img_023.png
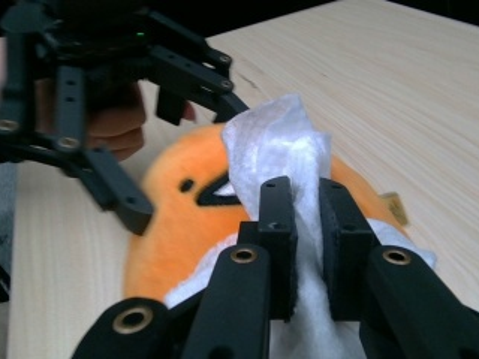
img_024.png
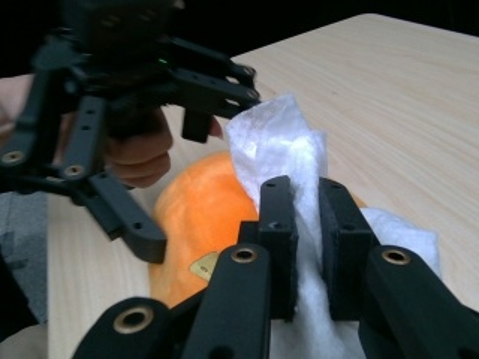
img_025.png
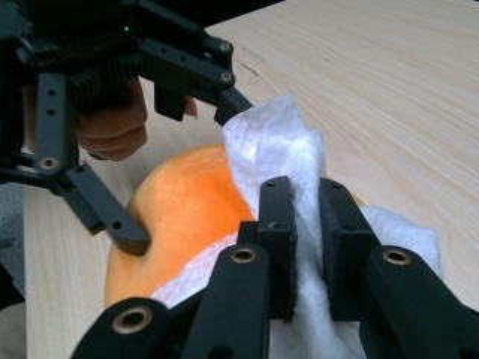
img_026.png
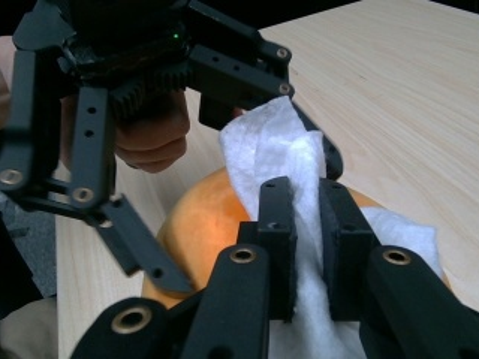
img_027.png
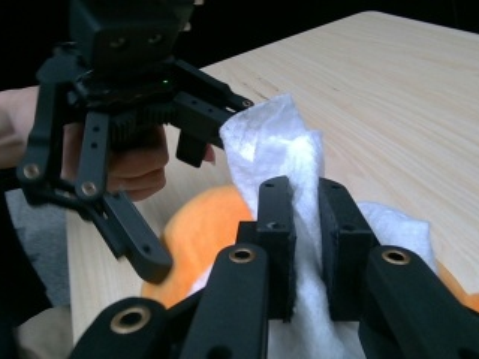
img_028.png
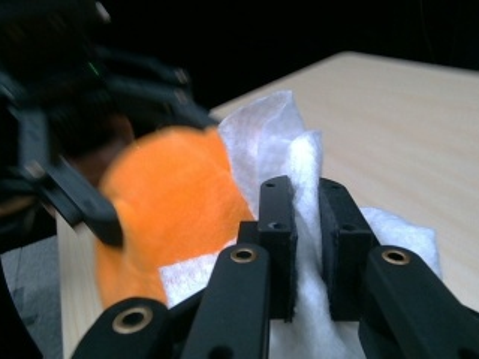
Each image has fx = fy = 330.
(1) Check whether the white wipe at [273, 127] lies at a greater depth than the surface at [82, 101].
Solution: No
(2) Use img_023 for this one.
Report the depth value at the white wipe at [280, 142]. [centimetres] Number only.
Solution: 12.3
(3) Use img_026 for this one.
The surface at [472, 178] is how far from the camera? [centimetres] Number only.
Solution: 23.9
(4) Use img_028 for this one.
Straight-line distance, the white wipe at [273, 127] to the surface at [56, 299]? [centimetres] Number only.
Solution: 143.4
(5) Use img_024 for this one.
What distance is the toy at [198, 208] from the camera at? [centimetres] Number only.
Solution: 12.0
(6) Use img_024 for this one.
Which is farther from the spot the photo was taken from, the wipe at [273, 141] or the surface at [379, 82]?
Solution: surface at [379, 82]
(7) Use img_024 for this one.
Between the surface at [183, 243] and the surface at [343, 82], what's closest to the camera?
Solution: surface at [183, 243]
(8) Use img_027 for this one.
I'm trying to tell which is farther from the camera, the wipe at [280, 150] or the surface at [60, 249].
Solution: surface at [60, 249]
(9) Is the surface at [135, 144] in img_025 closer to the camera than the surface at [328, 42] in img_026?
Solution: Yes
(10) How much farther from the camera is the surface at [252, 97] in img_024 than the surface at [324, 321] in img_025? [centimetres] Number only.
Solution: 12.1
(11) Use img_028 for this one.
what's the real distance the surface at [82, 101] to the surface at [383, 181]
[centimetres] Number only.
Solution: 27.5
